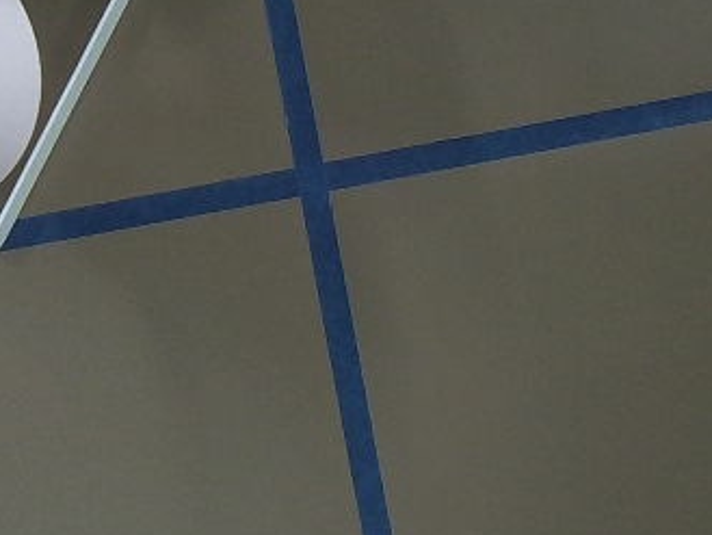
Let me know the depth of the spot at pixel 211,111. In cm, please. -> 34.4 cm
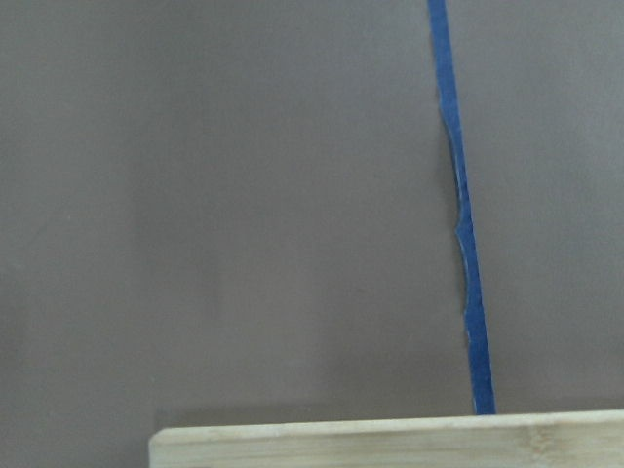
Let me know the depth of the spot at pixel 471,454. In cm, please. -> 20.5 cm
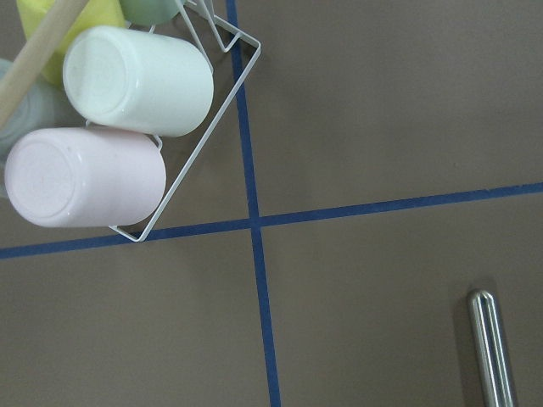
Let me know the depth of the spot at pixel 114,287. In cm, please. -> 38.3 cm
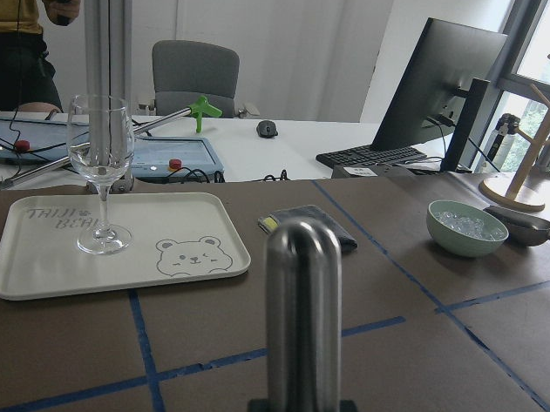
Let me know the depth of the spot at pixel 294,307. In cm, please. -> 10.7 cm
